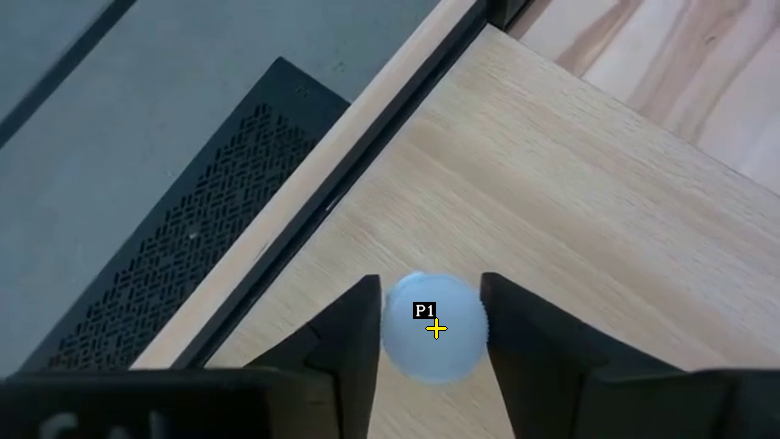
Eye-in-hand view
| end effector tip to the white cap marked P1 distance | 0.7 inches |
